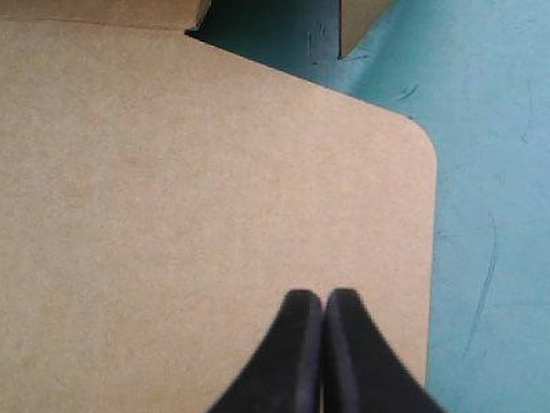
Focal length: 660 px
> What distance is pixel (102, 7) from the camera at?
0.266 metres
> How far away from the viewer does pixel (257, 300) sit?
0.230 metres
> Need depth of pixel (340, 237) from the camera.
0.234 metres
